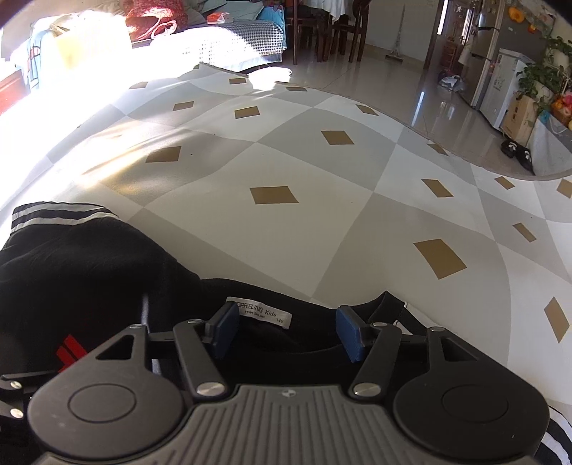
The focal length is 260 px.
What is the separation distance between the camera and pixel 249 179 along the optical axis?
0.288m

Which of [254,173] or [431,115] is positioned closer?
[254,173]

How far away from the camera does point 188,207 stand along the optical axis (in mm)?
228

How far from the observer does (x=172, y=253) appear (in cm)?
18.9

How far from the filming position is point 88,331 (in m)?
0.135

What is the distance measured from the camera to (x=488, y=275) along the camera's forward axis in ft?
0.653

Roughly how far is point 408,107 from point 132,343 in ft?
6.511

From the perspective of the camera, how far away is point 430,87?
2182 millimetres

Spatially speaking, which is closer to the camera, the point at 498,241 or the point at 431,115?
the point at 498,241

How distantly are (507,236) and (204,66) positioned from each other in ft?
2.676

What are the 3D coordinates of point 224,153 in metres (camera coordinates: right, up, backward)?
(-0.084, 0.125, -0.329)

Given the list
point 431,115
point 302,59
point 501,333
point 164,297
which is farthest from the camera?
point 302,59

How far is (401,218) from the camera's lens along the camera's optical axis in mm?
262

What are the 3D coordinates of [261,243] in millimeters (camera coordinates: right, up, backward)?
(-21, 4, -206)

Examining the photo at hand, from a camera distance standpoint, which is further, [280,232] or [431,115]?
[431,115]

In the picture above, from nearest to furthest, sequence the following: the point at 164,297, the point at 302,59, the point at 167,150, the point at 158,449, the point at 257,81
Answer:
the point at 158,449 → the point at 164,297 → the point at 167,150 → the point at 257,81 → the point at 302,59

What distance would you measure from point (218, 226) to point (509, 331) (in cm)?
26.8

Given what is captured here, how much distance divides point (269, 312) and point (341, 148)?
0.299 m

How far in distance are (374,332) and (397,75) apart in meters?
3.058

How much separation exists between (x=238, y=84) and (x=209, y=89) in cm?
7.5

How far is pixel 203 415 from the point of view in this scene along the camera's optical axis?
1.83 inches

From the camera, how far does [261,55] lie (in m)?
1.431

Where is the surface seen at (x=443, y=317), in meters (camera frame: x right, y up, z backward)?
(0.116, -0.052, -0.170)
